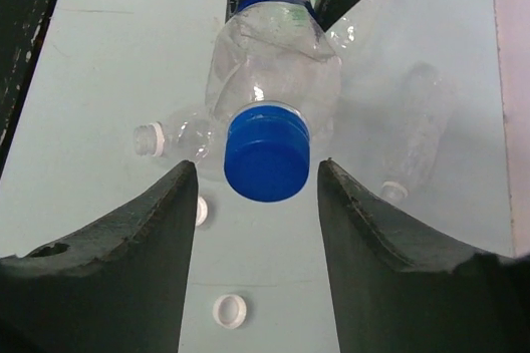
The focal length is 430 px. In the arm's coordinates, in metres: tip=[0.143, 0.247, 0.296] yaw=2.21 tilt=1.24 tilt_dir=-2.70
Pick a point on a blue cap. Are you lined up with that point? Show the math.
Blue cap: at (267, 156)
Where the gripper would land if lowered straight down: (255, 169)
Error right in the image ≈ 0.001 m
Error up in the image ≈ 0.003 m
Image right, in the arm's axes = (cos(yaw), sin(yaw)) = (cos(2.21), sin(2.21)) = (-0.597, 0.803)
Image up, in the arm's axes = (-sin(yaw), cos(yaw)) = (-0.803, -0.597)
Move = error right × image right + error up × image up = 0.001 × (-0.597, 0.803) + 0.003 × (-0.803, -0.597) = (-0.003, -0.001) m
Goal = tip + move = (0.143, 0.247) + (-0.003, -0.001) = (0.140, 0.246) m
Distance to move = √((-0.003)² + (-0.001)²) = 0.003 m
Lined up (within 0.02 m)? 0.003 < 0.02, so yes
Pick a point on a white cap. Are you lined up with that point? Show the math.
White cap: at (228, 307)
Where the gripper would land if lowered straight down: (255, 169)
Error right in the image ≈ 0.124 m (measured in the arm's xy plane; from this camera angle, the point appears left of the landing spot)
Error up in the image ≈ -0.080 m
Image right, in the arm's axes = (cos(yaw), sin(yaw)) = (cos(2.21), sin(2.21)) = (-0.597, 0.803)
Image up, in the arm's axes = (-sin(yaw), cos(yaw)) = (-0.803, -0.597)
Move = error right × image right + error up × image up = 0.124 × (-0.597, 0.803) + (-0.080) × (-0.803, -0.597) = (-0.010, 0.147) m
Goal = tip + move = (0.143, 0.247) + (-0.010, 0.147) = (0.133, 0.394) m
Distance to move = √((-0.010)² + 0.147²) = 0.147 m
Lined up (within 0.02 m)? 0.147 ≥ 0.02, so no
